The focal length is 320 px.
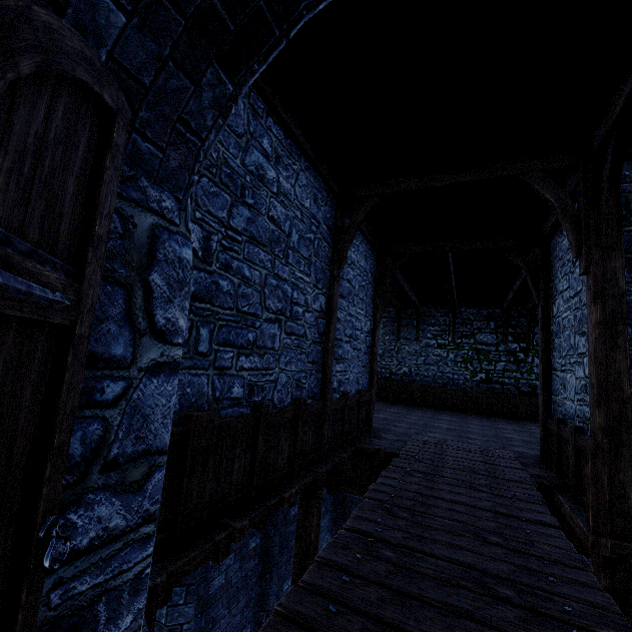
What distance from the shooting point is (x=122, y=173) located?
1407 mm

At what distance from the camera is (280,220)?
4.33m

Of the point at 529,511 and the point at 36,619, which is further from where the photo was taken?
the point at 529,511

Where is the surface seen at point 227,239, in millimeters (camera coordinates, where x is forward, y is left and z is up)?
(3382, 932, 804)

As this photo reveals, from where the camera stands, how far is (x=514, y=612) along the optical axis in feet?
6.84

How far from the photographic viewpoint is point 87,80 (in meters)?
0.97

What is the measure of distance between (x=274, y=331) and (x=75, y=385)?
3.13 meters

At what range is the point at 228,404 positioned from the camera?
3450 mm

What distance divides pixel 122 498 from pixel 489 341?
16.5m

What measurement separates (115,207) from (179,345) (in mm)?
727

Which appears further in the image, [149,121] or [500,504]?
[500,504]

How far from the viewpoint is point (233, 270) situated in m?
3.48

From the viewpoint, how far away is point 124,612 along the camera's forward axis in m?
1.46

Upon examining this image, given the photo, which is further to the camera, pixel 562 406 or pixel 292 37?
pixel 562 406

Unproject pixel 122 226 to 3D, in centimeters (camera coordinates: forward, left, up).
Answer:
(141, 85, 39)

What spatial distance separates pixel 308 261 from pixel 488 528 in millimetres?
3994

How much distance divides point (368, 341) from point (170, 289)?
7016 millimetres

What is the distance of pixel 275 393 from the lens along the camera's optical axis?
170 inches

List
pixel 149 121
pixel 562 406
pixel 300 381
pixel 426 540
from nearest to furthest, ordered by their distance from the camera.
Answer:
1. pixel 149 121
2. pixel 426 540
3. pixel 300 381
4. pixel 562 406

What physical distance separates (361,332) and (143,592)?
6.53 metres

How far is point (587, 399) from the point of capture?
4800 millimetres

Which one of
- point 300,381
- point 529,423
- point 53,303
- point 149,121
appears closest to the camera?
point 53,303

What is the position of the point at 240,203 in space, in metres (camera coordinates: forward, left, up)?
(3.56, 0.84, 1.25)
